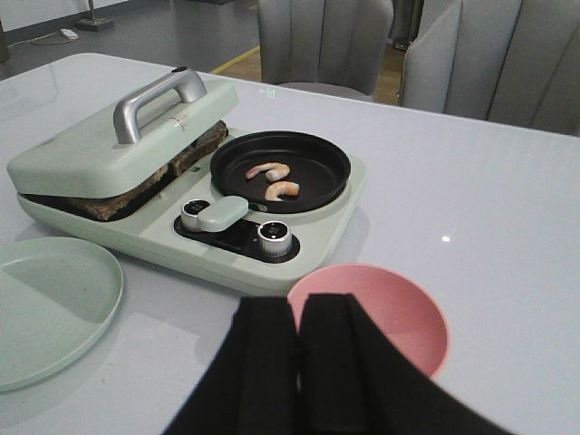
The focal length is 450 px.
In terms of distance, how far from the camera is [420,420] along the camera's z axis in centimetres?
6.6

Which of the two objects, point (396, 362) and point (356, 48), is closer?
point (396, 362)

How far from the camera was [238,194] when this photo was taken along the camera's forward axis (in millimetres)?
467

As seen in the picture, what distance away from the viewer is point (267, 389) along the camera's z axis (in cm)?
7.7

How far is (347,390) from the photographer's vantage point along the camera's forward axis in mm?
79

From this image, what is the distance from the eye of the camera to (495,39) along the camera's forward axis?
3.790 ft

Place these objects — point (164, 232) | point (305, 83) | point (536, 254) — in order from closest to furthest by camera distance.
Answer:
point (164, 232), point (536, 254), point (305, 83)

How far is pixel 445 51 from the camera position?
3.838ft

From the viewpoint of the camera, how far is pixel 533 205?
604 millimetres

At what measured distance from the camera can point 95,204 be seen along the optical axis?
44.7 cm

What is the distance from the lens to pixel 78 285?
1.482 ft

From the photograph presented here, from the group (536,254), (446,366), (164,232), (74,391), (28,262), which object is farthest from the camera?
(536,254)

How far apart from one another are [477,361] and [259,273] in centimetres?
20.9

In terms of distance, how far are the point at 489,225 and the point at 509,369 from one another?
0.216 metres

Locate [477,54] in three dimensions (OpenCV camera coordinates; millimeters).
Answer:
(493, -396, 1172)

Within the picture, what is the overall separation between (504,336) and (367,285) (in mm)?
144

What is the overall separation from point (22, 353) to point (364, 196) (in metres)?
0.425

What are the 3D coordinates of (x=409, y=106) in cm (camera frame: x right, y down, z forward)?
(32.7, -27.1, 120.6)

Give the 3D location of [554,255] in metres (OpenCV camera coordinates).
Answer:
(0.310, 0.056, 0.524)

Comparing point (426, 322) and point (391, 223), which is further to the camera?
point (391, 223)

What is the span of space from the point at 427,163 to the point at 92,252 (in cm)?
48.4

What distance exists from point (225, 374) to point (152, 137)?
40.3 centimetres
